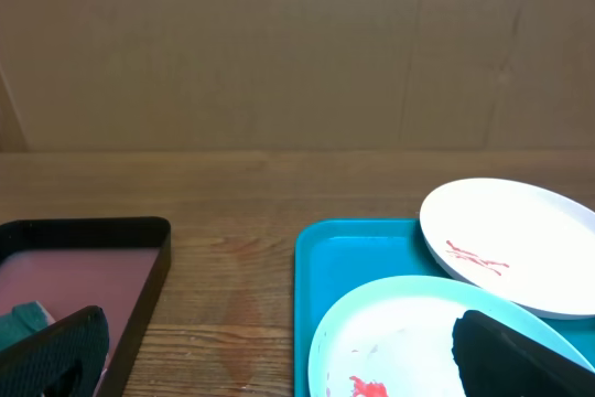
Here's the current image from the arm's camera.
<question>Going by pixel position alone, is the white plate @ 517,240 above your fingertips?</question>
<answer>Yes.</answer>
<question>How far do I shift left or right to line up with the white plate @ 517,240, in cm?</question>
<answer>24.3 cm to the right, more or less.</answer>
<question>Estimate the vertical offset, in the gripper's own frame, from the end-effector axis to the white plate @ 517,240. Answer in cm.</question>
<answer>The gripper should go 12.7 cm down.</answer>
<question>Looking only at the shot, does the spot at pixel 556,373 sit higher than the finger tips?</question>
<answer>No.</answer>
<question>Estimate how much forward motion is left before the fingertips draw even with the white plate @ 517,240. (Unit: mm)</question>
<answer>240 mm along the approach axis.</answer>
